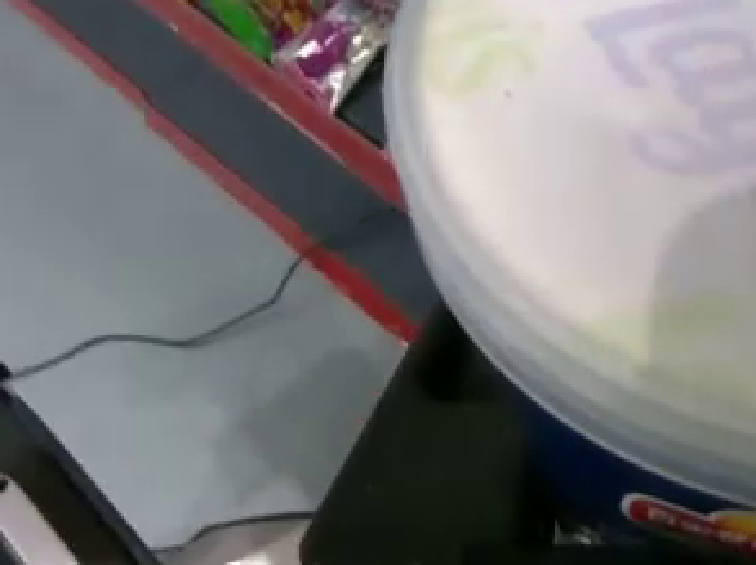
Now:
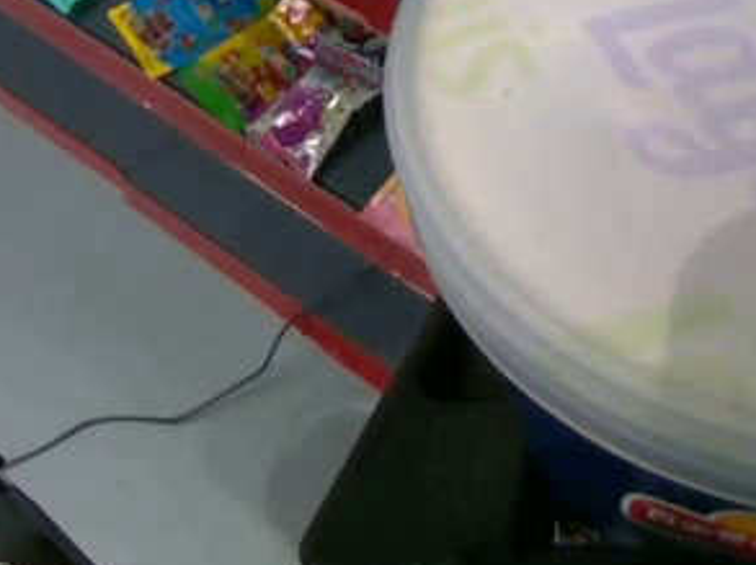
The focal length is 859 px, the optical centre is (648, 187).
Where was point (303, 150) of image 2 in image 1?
[327, 83]
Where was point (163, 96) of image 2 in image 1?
[191, 19]
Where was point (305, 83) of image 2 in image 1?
[333, 15]
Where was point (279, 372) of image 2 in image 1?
[290, 304]
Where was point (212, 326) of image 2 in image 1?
[225, 253]
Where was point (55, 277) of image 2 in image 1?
[72, 193]
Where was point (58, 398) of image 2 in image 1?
[70, 313]
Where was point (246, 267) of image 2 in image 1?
[262, 197]
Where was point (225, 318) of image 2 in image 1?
[238, 247]
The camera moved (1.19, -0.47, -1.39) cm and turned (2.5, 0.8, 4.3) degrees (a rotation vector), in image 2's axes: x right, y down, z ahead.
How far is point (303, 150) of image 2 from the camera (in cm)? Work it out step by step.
Match in image 1: (327, 83)
Lens distortion: small
With the camera's turn undone = (327, 83) rotated by (-2.5, -0.8, -4.3) degrees = (309, 145)
Disparity in x = 309 - 303 = 6 px, too small to triangulate
Depth ≈ 88.0 cm
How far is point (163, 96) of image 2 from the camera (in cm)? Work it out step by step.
Match in image 1: (191, 19)
Lens distortion: small
With the camera's turn undone = (191, 19) rotated by (-2.5, -0.8, -4.3) degrees = (169, 92)
Disparity in x = 169 - 163 = 6 px, too small to triangulate
Depth ≈ 93.9 cm
